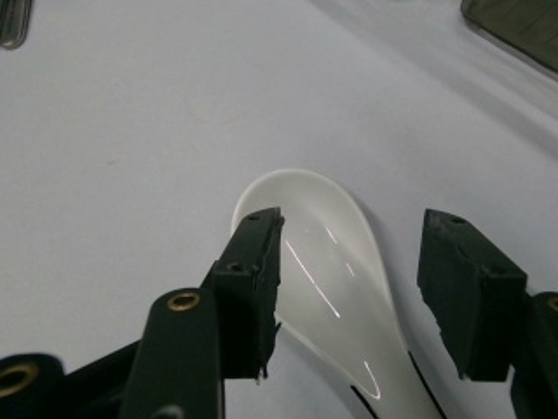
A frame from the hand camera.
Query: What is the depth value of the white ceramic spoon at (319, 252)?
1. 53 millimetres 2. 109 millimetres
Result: 2.
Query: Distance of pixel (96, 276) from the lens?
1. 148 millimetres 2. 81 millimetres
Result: 1.
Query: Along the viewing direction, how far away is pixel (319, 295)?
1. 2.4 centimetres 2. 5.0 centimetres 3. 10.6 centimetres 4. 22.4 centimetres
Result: 3.
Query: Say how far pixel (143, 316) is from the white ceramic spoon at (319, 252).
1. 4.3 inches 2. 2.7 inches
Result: 2.
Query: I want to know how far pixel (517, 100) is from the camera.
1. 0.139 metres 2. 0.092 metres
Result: 1.
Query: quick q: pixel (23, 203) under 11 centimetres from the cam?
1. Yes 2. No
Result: 2.
